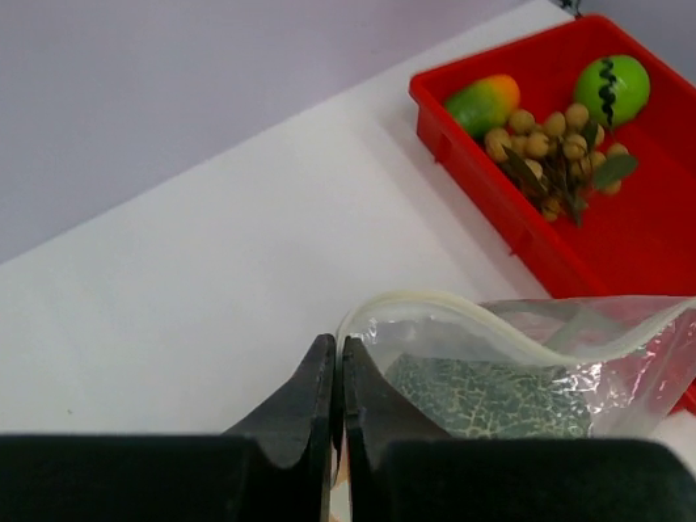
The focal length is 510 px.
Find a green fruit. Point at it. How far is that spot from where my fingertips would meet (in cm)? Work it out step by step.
Where the fingertips would meet: pixel (342, 351), depth ≈ 14.9 cm
Green fruit: pixel (614, 87), depth ≈ 57.4 cm
Ahead = object depth - fingertip depth = 57.4 - 14.9 = 42.5 cm
Right of the fingertips ≈ 30.2 cm
Down from the fingertips ≈ -24.4 cm
Distance = √(ahead² + right² + down²) = √(42.5² + 30.2² + (-24.4)²) = 57.6 cm
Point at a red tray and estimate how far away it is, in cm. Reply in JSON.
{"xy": [683, 228], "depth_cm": 56.5}
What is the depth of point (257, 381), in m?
0.467
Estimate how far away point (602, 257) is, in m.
0.542
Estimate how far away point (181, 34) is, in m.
0.466
